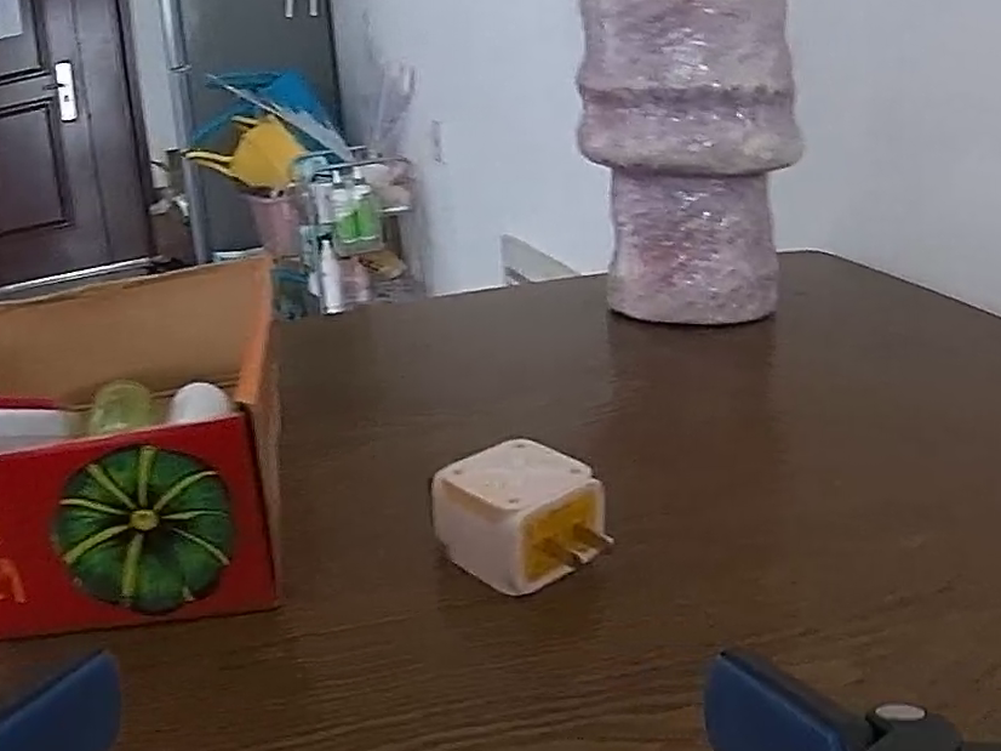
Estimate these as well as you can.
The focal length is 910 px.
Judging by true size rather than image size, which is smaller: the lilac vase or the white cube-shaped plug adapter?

The white cube-shaped plug adapter

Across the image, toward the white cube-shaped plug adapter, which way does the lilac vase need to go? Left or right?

Left

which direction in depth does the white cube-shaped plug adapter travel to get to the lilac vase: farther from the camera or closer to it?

Farther

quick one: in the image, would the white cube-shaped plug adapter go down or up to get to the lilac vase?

Up

